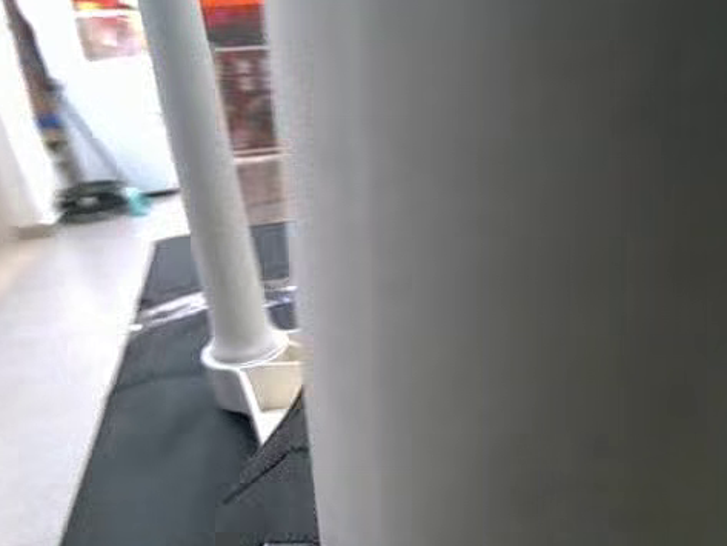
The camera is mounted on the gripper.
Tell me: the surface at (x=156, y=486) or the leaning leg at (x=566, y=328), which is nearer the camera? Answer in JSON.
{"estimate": "leaning leg at (x=566, y=328)"}

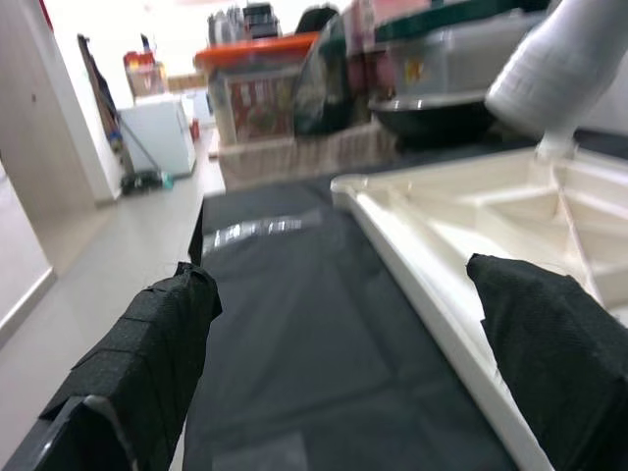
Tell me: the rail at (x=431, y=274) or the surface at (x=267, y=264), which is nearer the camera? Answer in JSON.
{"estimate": "rail at (x=431, y=274)"}

